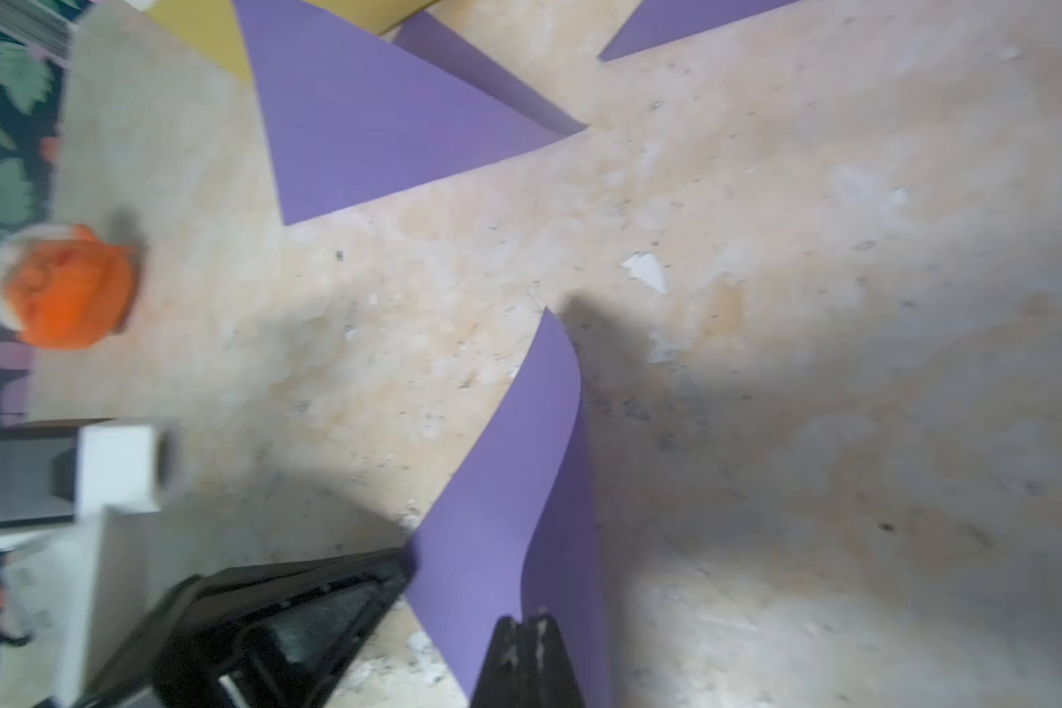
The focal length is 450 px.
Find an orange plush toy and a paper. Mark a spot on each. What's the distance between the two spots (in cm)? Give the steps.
Orange plush toy: pixel (59, 282), depth: about 33.9 cm
Paper: pixel (503, 549), depth: about 17.7 cm
Difference in the image plane: about 36.5 cm
Depth difference = 33.9 - 17.7 = 16.2 cm
Distance = sqrt(difference in the image plane^2 + depth difference^2) = sqrt(36.5^2 + 16.2^2) = 39.9 cm
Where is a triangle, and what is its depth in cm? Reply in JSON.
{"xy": [379, 120], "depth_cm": 20.0}
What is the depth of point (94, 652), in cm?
15.0
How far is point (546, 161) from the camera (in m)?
0.20
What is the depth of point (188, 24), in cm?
24.8
